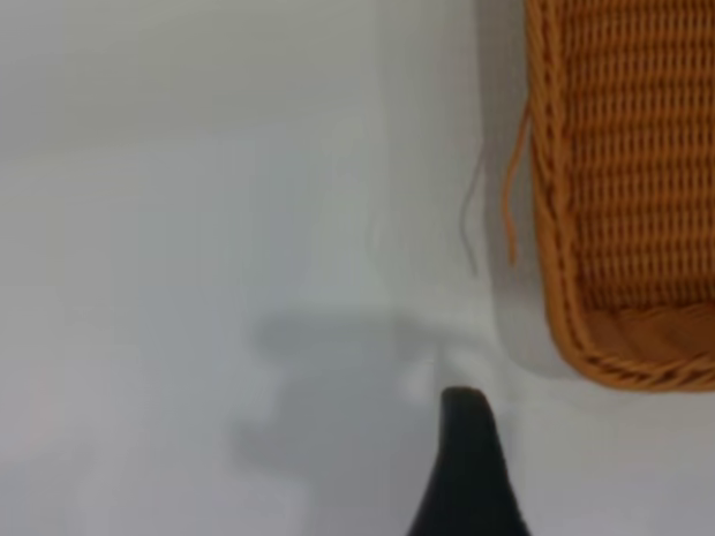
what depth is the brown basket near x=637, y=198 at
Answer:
Looks like 42.9 cm.
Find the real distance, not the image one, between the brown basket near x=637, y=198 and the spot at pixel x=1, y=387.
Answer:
Estimated: 40.5 cm.
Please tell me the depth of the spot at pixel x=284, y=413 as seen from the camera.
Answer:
I'd estimate 43.2 cm.
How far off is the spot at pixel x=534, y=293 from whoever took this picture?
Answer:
Close to 43.5 cm.
